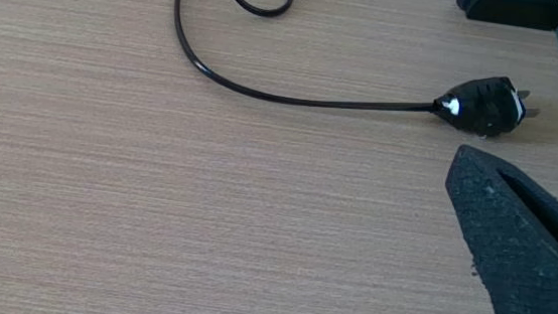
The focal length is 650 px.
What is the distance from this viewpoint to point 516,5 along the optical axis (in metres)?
0.427

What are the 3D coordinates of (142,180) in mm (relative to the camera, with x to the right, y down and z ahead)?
(-65, 11, 303)

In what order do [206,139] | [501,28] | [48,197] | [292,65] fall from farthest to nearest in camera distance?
1. [501,28]
2. [292,65]
3. [206,139]
4. [48,197]

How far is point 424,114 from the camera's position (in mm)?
376

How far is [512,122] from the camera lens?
1.217ft

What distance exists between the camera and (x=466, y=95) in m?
0.364

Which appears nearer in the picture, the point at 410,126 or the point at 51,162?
the point at 51,162

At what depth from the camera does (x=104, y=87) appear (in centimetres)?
32.8

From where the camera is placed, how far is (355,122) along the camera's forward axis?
1.176 ft

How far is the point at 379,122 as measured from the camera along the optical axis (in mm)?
363

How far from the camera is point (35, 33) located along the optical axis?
1.106 feet

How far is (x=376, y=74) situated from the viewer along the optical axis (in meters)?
0.384

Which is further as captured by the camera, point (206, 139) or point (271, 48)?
point (271, 48)

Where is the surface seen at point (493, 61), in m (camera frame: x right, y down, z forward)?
(0.120, -0.055, 0.414)

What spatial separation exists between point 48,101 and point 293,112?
12.7 cm

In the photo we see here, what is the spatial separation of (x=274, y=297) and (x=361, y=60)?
0.523 feet

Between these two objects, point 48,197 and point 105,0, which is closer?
point 48,197

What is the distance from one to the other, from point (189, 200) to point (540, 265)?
0.213 meters

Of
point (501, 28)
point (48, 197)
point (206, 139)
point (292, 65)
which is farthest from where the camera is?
point (501, 28)

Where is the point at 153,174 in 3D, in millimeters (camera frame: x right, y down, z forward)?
(-60, 8, 306)

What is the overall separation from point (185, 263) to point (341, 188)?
0.090m

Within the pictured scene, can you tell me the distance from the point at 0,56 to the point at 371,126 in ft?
0.647

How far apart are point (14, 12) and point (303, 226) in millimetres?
194
